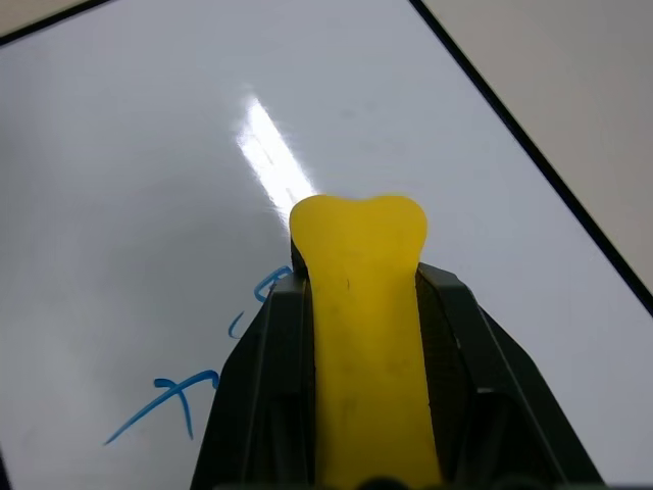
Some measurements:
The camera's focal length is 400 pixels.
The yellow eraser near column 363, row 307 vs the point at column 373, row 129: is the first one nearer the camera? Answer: yep
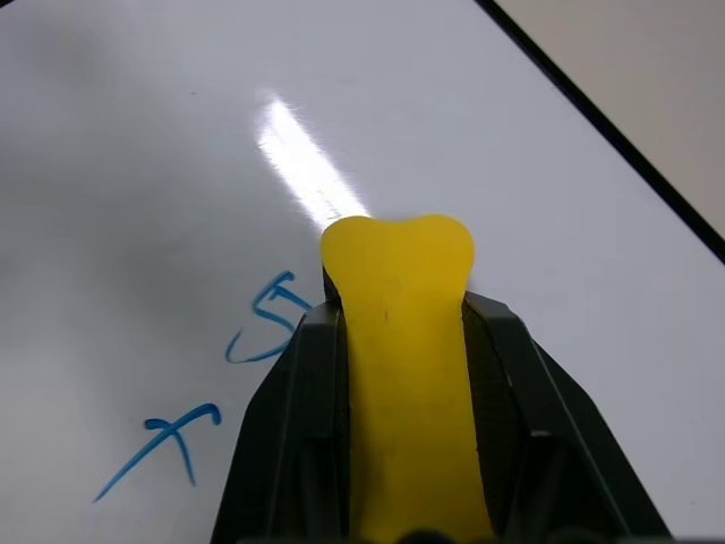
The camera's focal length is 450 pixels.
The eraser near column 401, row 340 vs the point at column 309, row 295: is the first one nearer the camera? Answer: yep
